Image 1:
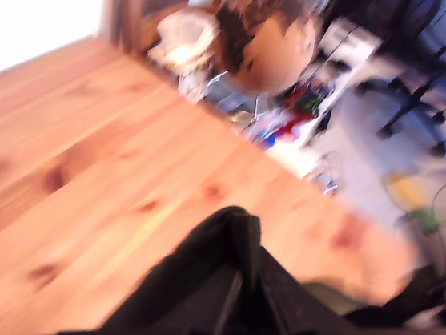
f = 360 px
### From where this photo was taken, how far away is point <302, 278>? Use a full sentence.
The depth at point <302, 278> is 55.1 centimeters.

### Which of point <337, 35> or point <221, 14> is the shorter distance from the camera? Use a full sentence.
Of point <337, 35> and point <221, 14>, nearest the camera position is point <221, 14>.

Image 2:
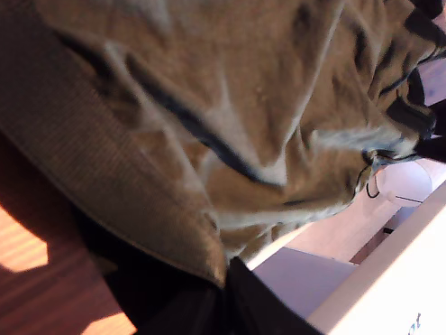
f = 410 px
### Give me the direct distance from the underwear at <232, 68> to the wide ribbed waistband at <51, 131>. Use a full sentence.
As the crow flies, the underwear at <232, 68> to the wide ribbed waistband at <51, 131> is 8.1 centimeters.

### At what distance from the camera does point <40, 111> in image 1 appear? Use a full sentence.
Seen from the camera, point <40, 111> in image 1 lies at a depth of 61.7 centimeters.

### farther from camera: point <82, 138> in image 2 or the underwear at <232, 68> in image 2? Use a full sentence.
Of point <82, 138> in image 2 and the underwear at <232, 68> in image 2, the more distant from the viewpoint is the underwear at <232, 68> in image 2.

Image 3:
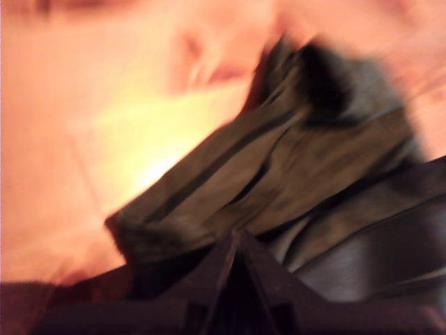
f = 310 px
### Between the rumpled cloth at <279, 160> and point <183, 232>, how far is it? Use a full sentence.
Point <183, 232> and the rumpled cloth at <279, 160> are 6.9 centimeters apart.

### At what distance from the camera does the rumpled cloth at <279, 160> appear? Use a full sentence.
As far as I can tell, the rumpled cloth at <279, 160> is 18.0 centimeters from the camera.

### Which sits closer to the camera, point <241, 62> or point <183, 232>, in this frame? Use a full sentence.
Measured from the camera, the closer of point <241, 62> and point <183, 232> is point <183, 232>.

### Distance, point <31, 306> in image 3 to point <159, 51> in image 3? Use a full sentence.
The vector from point <31, 306> in image 3 to point <159, 51> in image 3 has a length of 12.9 centimeters.

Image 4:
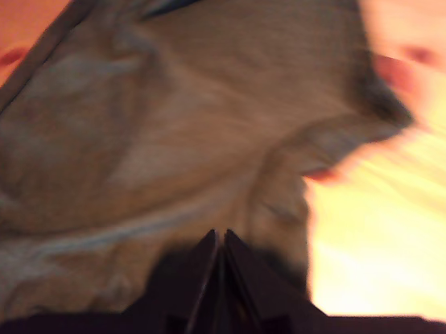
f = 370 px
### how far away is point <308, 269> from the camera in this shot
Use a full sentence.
Measured from the camera, point <308, 269> is 21.7 centimeters away.

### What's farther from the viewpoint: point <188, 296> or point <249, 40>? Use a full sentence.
Of the two, point <188, 296> and point <249, 40>, the farther is point <249, 40>.

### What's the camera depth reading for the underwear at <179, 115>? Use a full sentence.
In camera coordinates, the underwear at <179, 115> has a depth of 27.4 centimeters.

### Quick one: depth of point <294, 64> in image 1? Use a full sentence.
The camera is separated from point <294, 64> in image 1 by 84.7 centimeters.

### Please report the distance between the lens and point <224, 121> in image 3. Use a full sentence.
Seen from the camera, point <224, 121> in image 3 lies at a depth of 17.3 centimeters.

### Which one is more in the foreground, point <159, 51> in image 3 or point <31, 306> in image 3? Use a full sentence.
The nearer to the camera, of point <159, 51> in image 3 and point <31, 306> in image 3, is point <31, 306> in image 3.

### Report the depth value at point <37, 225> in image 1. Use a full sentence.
The picture puts point <37, 225> in image 1 at a depth of 49.2 centimeters.

